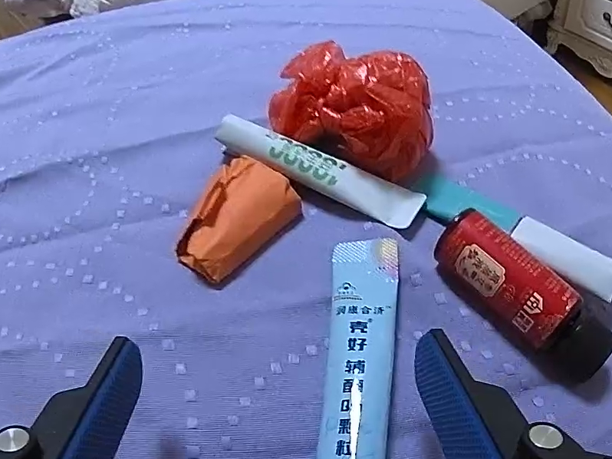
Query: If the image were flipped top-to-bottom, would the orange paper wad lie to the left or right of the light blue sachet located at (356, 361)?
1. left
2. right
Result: 1
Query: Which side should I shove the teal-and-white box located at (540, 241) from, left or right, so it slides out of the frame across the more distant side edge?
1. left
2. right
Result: 2
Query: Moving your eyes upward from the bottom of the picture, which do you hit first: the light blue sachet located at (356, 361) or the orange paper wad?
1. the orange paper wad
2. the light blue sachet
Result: 2
